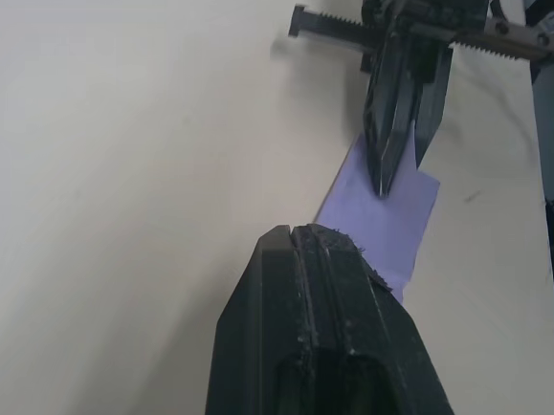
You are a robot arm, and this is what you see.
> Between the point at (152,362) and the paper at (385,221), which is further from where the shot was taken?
The paper at (385,221).
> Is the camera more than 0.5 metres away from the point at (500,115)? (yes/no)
No.
